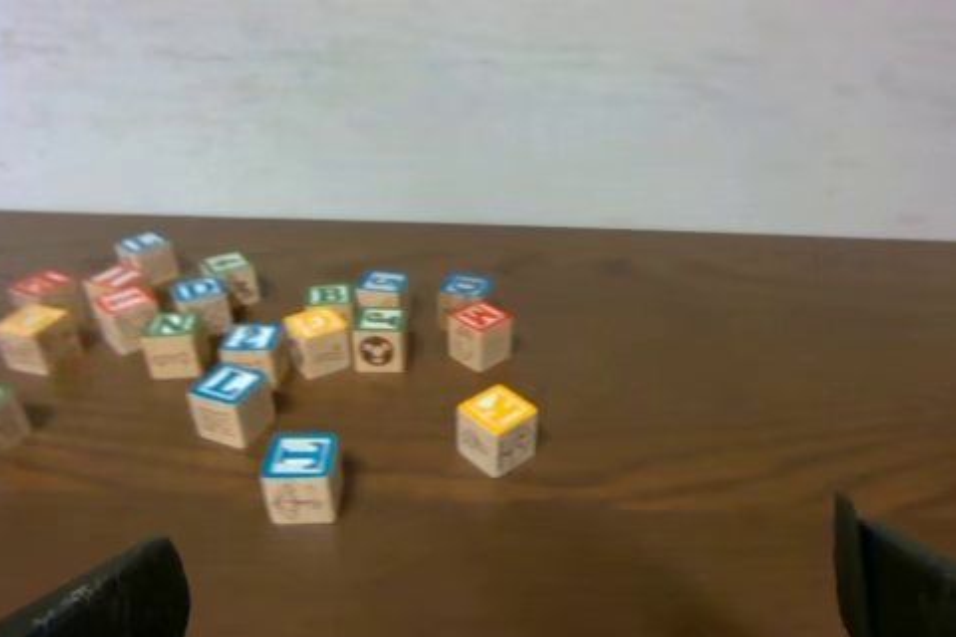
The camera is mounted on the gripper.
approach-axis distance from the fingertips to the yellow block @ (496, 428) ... 20.4 cm
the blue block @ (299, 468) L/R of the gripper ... left
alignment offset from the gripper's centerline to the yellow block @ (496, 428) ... 0.2 cm left and 9.5 cm down
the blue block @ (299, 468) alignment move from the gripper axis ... 9.0 cm left and 9.6 cm down
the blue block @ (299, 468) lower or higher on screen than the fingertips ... higher
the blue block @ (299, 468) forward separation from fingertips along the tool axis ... 17.1 cm
